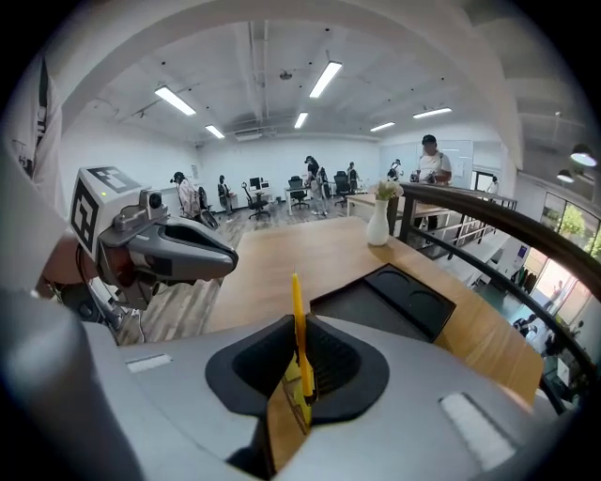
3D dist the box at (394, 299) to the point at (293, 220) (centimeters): 360
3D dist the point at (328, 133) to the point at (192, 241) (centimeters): 660
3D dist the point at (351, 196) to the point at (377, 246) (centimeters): 149
